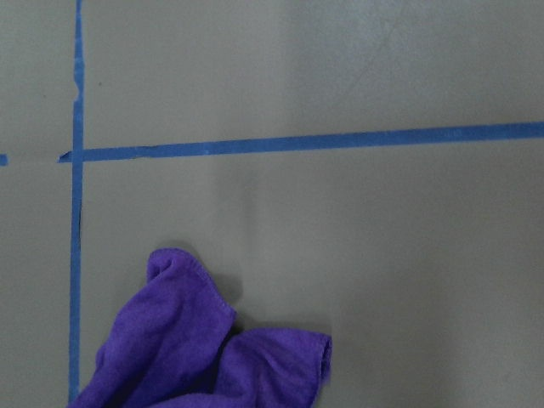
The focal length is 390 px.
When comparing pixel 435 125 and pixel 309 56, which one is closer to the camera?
pixel 435 125

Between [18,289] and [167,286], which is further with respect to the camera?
[18,289]

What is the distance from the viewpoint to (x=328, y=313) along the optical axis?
0.876ft

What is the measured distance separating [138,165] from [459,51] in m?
0.240

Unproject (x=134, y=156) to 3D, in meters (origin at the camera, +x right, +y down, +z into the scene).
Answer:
(-0.108, -0.036, 0.307)

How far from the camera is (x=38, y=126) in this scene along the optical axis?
0.330 m

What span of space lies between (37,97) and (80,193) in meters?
0.093

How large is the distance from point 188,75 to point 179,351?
0.198 metres

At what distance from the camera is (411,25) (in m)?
0.258

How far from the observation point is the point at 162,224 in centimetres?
29.9

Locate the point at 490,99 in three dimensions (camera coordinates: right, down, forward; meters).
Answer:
(0.136, -0.065, 0.245)

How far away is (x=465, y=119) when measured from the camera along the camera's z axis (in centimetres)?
24.9

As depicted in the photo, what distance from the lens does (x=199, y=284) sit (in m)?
0.278

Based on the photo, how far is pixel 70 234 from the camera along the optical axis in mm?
319

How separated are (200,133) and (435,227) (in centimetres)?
17.7

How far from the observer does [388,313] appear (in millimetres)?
257

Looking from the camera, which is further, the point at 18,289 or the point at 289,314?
the point at 18,289

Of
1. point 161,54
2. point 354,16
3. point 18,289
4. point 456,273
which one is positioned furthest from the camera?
point 18,289

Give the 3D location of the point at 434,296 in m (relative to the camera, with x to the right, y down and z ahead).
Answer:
(0.103, 0.060, 0.250)

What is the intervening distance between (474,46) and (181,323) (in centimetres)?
26.5

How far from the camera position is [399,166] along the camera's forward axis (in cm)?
25.8

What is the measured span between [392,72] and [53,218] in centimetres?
28.5

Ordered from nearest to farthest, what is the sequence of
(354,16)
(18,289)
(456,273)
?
(456,273) < (354,16) < (18,289)
